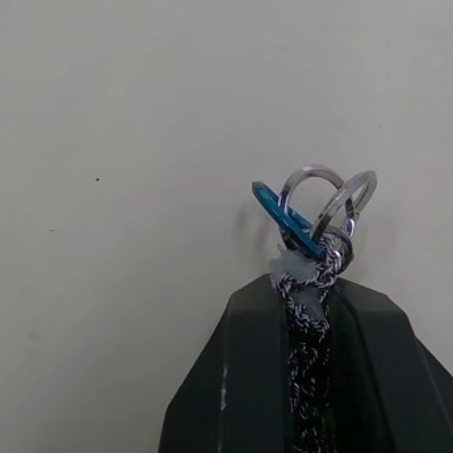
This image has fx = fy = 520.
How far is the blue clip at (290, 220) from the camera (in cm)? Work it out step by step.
True size ≈ 2.1 cm
Opposite edges: (254, 182), (324, 256)
Size in pixels = √((324 − 254)² + (256 − 182)²) = 102 px
Depth = focal length × true size ÷ size in pixels = 520 × 2.1 ÷ 102 = 10.7 cm
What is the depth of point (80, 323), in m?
0.101
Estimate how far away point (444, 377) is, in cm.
6.9
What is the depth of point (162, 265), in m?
0.107
